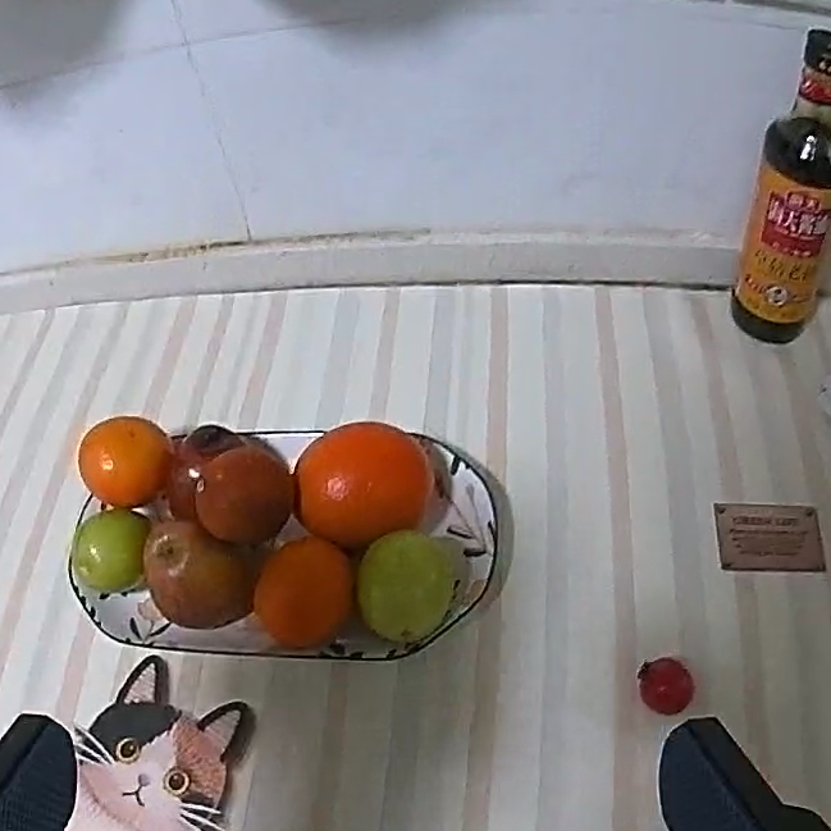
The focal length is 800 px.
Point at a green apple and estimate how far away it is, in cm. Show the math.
Location: (110, 542)
Opposite edges: (102, 592), (114, 509)
Apparent size = sqrt((114 - 102)**2 + (592 - 509)**2) = 84 px
Real size ~ 5.3 cm
Distance = focal length * real size / apparent size = 800 * 5.3 / 84 = 50.5 cm
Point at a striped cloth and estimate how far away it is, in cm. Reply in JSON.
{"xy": [459, 790], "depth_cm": 41.9}
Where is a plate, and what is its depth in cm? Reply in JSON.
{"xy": [466, 501], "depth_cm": 49.3}
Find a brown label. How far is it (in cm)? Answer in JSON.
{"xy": [757, 535], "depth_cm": 47.0}
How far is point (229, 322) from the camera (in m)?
0.640
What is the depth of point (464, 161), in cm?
53.7
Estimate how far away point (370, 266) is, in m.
0.620
